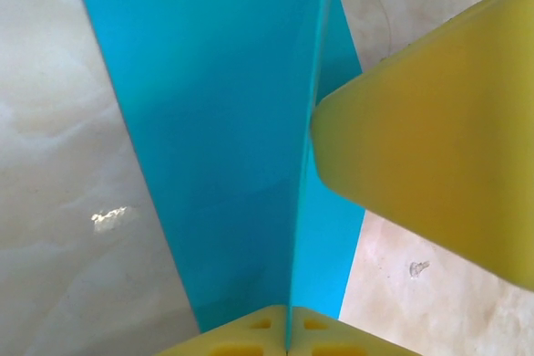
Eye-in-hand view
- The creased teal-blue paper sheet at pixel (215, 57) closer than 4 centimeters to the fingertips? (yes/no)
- no
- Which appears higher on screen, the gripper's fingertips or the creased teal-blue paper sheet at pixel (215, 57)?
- the creased teal-blue paper sheet at pixel (215, 57)
